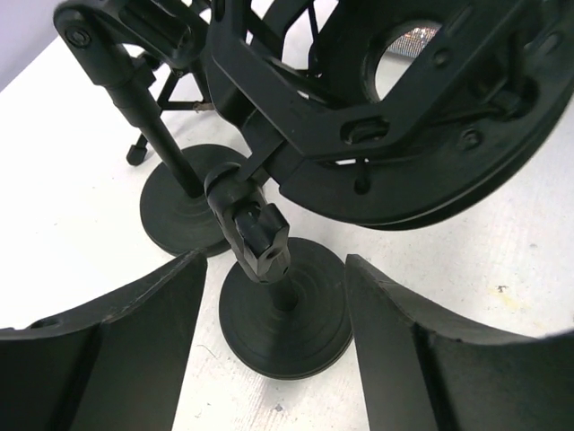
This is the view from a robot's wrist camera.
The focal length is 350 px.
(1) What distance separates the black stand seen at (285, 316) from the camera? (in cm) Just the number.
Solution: 26.8
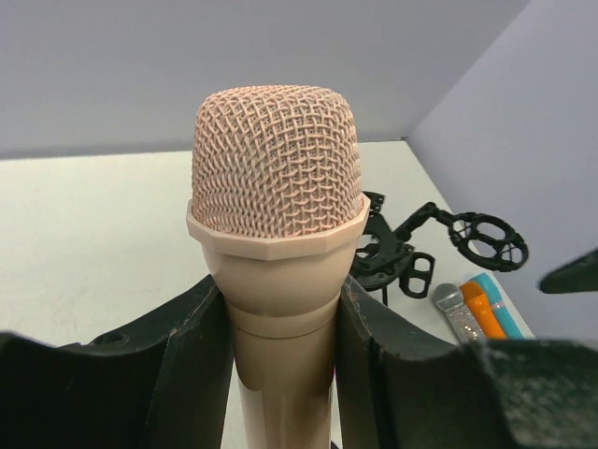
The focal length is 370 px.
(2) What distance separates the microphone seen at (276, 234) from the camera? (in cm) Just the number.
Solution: 8.3
